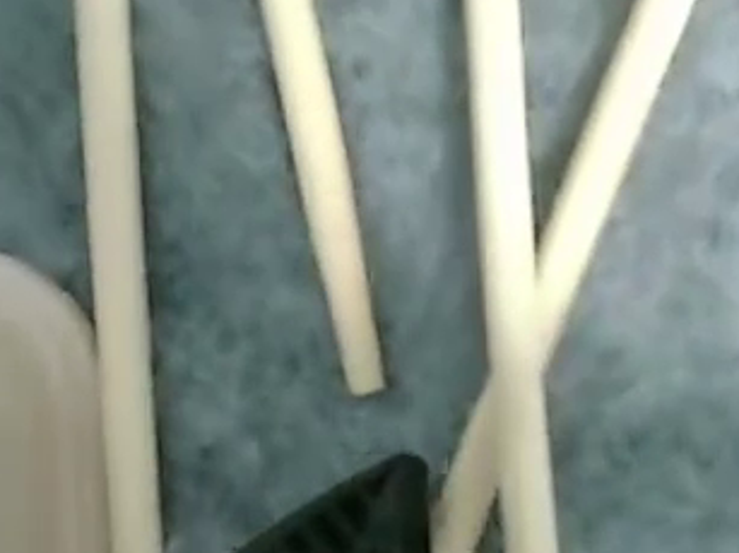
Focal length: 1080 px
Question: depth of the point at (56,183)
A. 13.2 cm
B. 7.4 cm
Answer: A.

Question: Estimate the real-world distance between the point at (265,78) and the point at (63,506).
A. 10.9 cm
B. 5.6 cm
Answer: B.

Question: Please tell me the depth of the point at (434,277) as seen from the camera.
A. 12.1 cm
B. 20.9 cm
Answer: A.

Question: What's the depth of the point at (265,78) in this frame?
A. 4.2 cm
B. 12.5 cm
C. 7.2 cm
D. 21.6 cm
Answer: B.

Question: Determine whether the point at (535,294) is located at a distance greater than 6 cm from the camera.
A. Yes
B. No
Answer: A.

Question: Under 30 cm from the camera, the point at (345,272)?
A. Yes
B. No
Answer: A.

